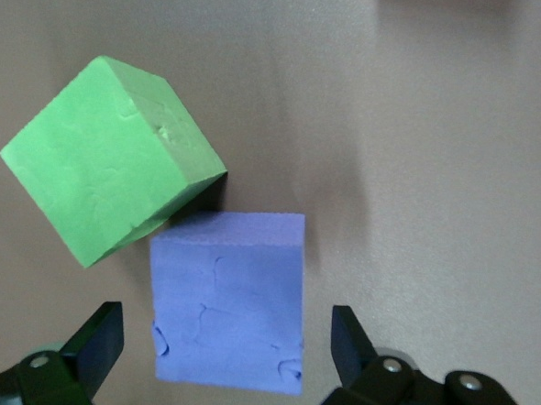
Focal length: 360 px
**Question:** Left of the end effector or right of it, where's the green block near (114, 155)? Reply in plain English.
**Answer:** Left for the green block near (114, 155).

**Question:** How big is the gap between the gripper tips and the purple block near (227, 268)? Answer in centimeters. Reply in plain English.
**Answer:** Distance is 4.5 centimeters.

**Question:** How far is the green block near (114, 155) from me, looking through this camera? Answer in centimeters. Reply in plain English.
**Answer:** The depth is 13.4 centimeters.

